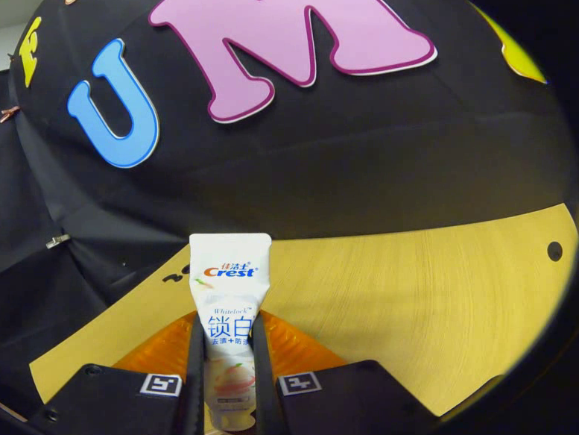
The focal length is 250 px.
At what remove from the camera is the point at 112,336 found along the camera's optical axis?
14.81 inches

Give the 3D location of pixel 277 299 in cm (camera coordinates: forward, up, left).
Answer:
(38.8, -15.8, 1.4)

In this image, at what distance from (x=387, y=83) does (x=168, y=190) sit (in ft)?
1.70

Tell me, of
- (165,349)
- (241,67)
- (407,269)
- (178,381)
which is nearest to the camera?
(178,381)

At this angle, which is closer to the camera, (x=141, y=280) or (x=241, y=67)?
(x=241, y=67)

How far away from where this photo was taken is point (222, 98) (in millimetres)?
320

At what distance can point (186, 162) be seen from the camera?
1.427 feet

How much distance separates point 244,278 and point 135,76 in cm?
45.9

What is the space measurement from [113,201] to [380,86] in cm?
78.5

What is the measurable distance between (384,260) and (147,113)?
53.1 centimetres

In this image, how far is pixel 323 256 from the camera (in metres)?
0.46

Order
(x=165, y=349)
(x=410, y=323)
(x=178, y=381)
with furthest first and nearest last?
(x=410, y=323)
(x=165, y=349)
(x=178, y=381)

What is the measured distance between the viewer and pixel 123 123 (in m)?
0.39

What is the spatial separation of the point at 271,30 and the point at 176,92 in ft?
0.67

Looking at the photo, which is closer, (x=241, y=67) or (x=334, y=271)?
(x=241, y=67)

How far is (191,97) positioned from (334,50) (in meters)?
0.24

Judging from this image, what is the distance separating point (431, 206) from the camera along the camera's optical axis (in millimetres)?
359

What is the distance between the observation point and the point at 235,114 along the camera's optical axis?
0.34 metres

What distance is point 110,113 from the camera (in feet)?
1.23

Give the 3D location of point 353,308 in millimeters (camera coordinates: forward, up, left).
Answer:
(316, -145, -99)

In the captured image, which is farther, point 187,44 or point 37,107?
point 37,107

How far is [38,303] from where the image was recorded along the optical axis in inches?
19.19

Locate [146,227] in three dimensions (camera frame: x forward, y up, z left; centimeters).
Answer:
(67.4, -4.3, 45.9)
